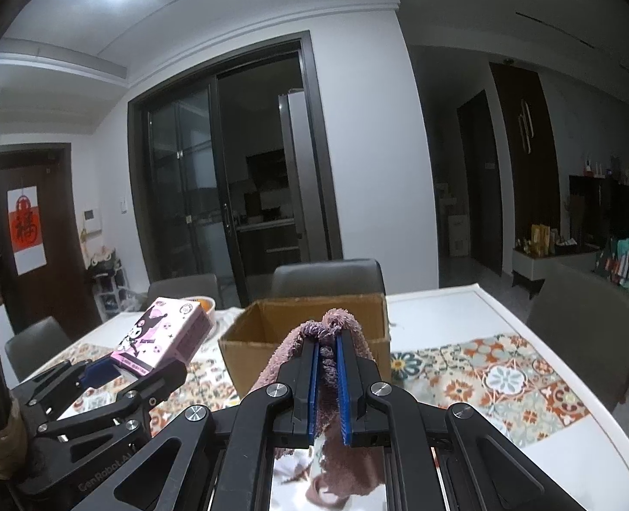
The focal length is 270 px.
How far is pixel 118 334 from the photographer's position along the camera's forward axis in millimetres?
735

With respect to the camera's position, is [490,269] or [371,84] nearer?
[371,84]

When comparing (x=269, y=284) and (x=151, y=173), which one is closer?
(x=151, y=173)

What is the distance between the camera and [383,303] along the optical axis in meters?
0.380

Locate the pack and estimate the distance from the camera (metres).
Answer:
(163, 337), 0.144 metres

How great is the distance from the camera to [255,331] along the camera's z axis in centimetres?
44.7

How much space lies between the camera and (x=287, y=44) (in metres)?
1.323

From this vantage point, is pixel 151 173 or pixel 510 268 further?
pixel 510 268

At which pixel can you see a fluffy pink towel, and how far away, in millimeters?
(335,323), 125 millimeters

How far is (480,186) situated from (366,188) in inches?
85.64

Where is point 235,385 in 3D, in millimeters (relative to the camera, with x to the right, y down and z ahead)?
(-119, 189, 349)

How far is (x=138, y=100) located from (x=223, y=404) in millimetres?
2256

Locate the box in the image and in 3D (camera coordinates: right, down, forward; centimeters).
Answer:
(275,337), at (-7.3, 15.1, 47.5)

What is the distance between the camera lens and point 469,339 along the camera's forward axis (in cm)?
46.2

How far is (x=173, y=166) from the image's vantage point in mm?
1725

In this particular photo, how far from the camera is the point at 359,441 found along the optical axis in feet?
0.206

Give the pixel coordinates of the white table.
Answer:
(560, 458)

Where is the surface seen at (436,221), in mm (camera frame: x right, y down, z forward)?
(714, -206, 1440)

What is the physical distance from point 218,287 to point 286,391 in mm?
903

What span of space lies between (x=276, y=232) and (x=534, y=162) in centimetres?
321.1

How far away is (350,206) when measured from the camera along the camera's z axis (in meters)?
1.500
